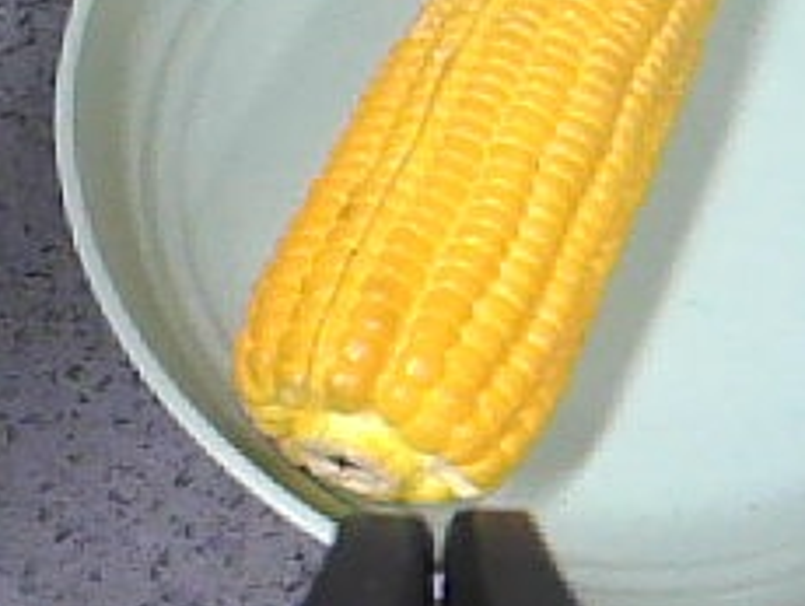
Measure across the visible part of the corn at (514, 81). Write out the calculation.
True span ≈ 4.7 cm
Edges: (414, 25), (655, 161)
Apparent span = √((655 - 414)² + (161 - 25)²) = 277 px
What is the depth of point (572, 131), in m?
0.279
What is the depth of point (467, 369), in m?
0.258
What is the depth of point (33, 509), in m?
0.282
